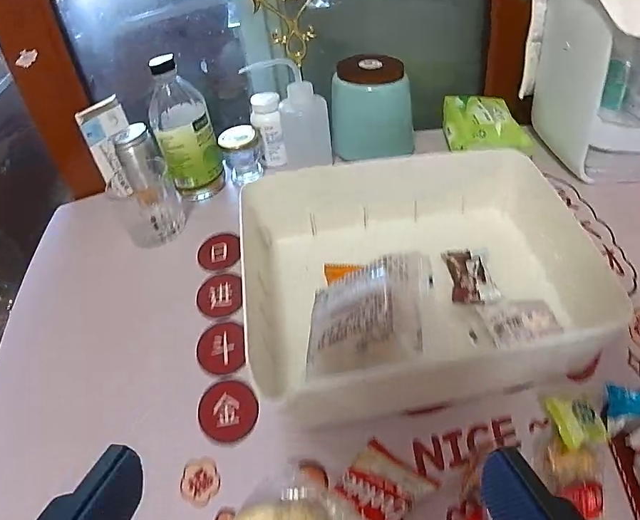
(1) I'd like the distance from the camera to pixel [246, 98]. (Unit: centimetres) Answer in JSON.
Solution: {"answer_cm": 59.7}
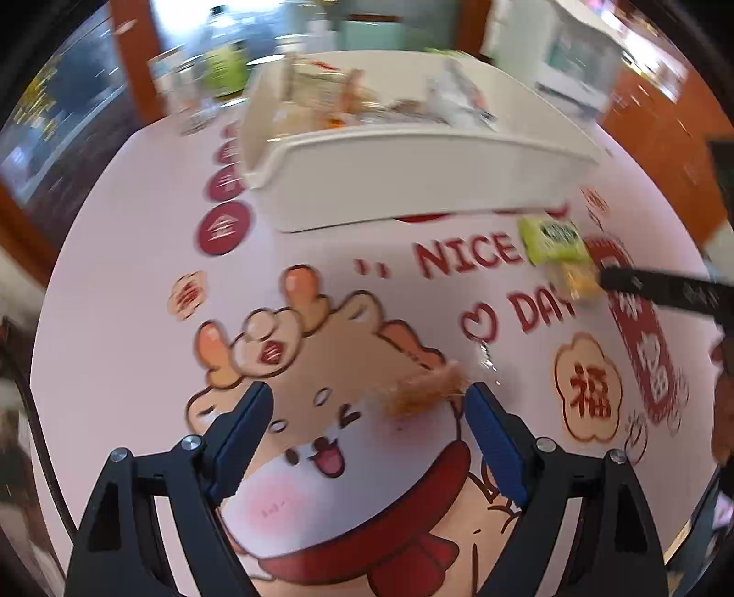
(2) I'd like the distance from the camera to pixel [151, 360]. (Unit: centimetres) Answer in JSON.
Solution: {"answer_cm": 16.0}
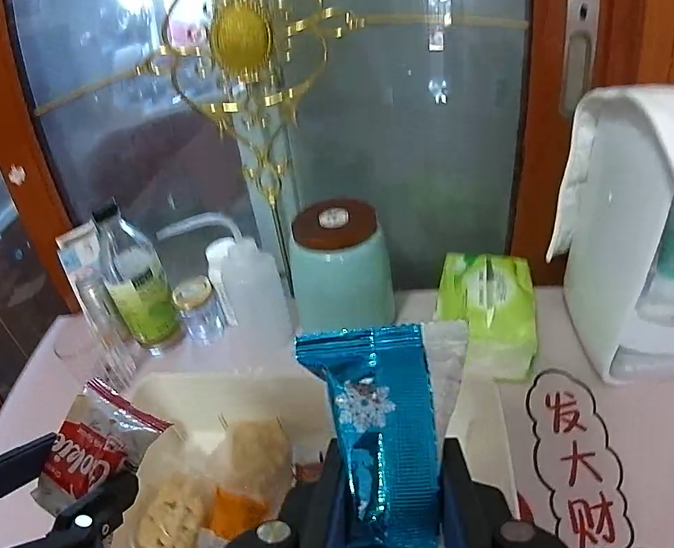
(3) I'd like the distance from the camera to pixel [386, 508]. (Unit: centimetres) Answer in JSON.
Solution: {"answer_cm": 9.3}
